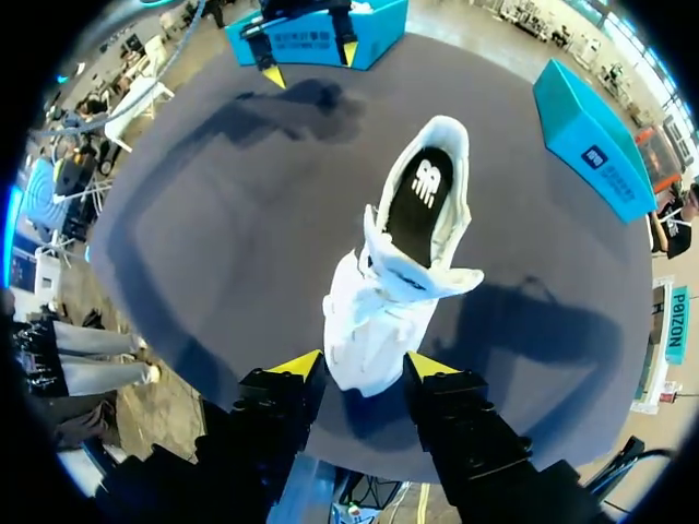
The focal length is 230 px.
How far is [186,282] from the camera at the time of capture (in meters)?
0.263

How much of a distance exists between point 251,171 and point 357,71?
12.00 inches

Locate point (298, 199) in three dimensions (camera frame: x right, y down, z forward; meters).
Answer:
(-0.088, -0.092, 0.286)

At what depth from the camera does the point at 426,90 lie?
13.14 inches

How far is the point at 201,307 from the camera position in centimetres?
25.7

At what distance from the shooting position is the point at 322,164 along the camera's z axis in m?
0.296

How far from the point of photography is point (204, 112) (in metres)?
0.328

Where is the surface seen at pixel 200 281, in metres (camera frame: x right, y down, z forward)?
(-0.232, 0.018, 0.264)

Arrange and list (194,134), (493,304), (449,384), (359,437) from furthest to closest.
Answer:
(194,134) → (493,304) → (359,437) → (449,384)

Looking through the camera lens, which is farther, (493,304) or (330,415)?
(493,304)

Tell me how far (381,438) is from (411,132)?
437 millimetres

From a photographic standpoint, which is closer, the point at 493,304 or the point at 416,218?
the point at 416,218

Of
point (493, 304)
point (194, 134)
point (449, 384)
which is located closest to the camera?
point (449, 384)

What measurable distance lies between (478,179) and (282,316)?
333 mm

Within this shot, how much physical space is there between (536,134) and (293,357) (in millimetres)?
608

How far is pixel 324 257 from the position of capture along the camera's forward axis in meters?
0.273

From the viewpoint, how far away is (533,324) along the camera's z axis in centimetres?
26.1

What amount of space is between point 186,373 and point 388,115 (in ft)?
1.692

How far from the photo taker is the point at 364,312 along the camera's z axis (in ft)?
0.590

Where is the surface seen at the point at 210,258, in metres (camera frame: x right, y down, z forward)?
(-0.217, -0.015, 0.270)

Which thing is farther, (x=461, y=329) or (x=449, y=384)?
(x=461, y=329)

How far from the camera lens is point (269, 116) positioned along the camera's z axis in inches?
12.46

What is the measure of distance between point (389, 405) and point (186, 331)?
0.298 m
